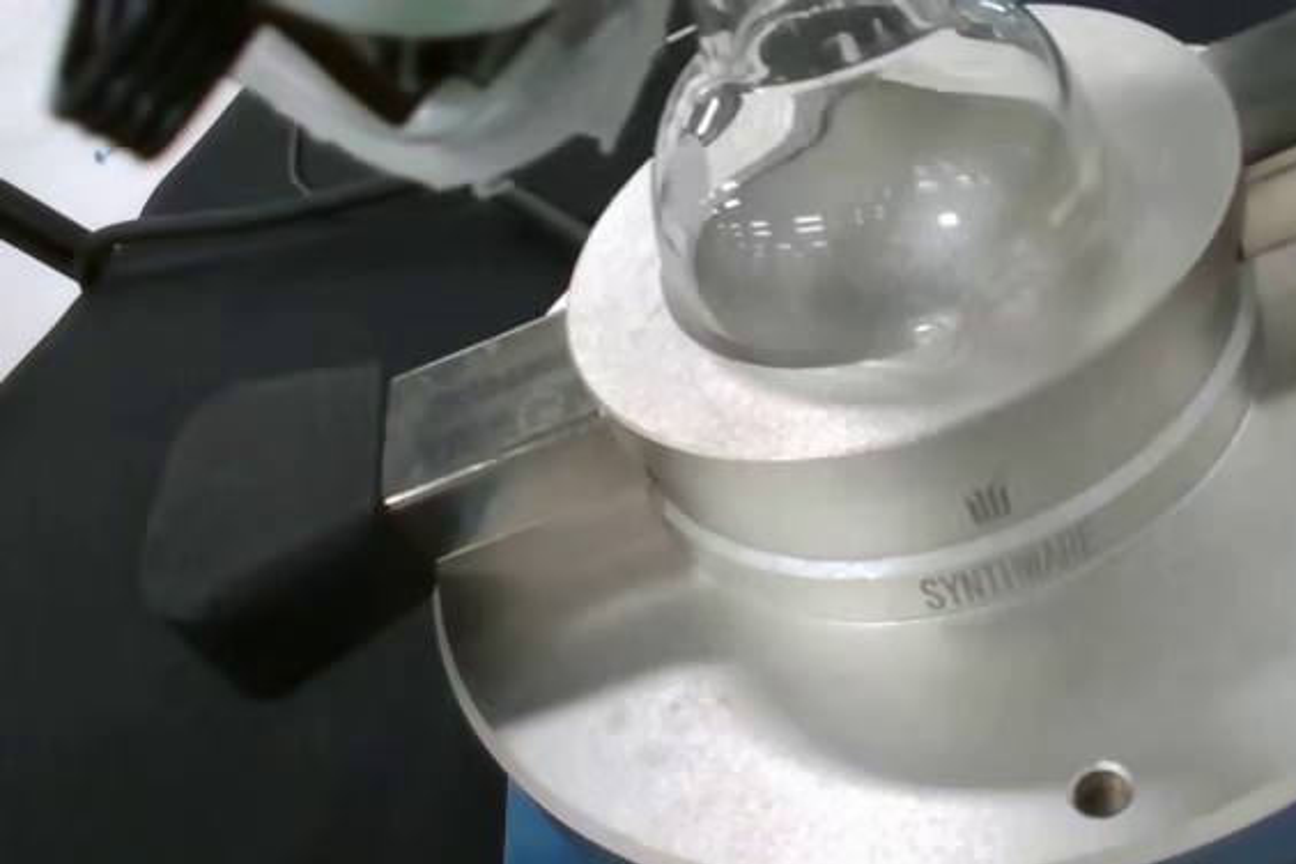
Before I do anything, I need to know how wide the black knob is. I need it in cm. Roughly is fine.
3cm
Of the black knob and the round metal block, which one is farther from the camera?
The black knob
